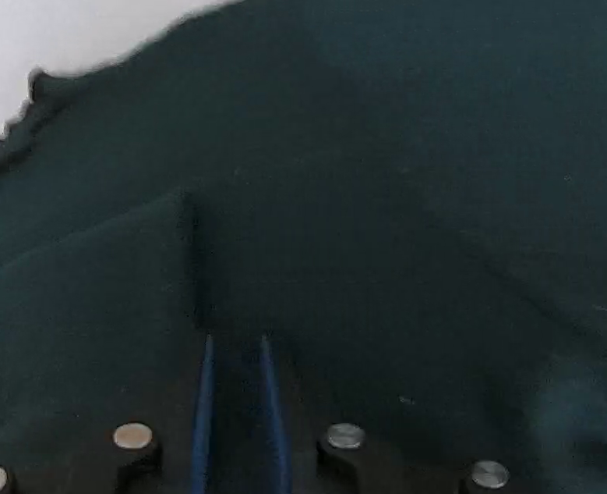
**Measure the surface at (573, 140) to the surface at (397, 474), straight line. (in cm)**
Around 9.2cm.

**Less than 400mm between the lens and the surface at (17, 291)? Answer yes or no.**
Yes

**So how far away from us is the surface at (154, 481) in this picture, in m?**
Estimated at 0.070m.

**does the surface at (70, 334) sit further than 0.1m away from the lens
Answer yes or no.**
Yes

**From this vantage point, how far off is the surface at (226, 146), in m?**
Looks like 0.163m.

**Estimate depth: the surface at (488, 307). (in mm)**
The surface at (488, 307) sits about 109mm away.

